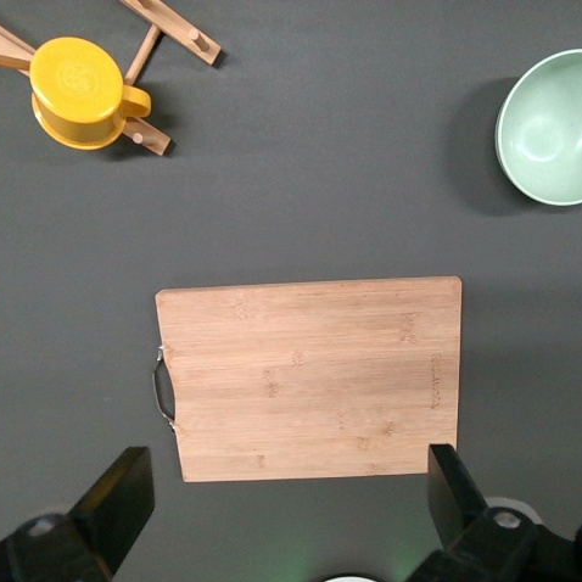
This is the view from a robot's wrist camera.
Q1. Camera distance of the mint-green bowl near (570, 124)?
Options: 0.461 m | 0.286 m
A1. 0.461 m

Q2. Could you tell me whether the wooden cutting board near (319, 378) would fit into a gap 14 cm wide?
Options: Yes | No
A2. No

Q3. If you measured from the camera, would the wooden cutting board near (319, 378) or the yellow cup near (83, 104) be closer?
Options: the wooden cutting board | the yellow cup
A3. the yellow cup

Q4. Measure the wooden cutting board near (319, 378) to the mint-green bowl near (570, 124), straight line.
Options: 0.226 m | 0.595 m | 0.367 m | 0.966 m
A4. 0.367 m

